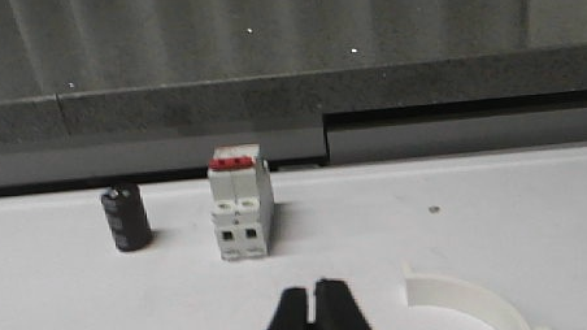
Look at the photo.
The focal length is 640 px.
### How much does the black capacitor measure along its longest side?
1. 2.1 inches
2. 0.5 inches
3. 1.0 inches
1

### What is the depth value of the black capacitor?
1. 19.3 inches
2. 31.1 inches
3. 50.1 inches
1

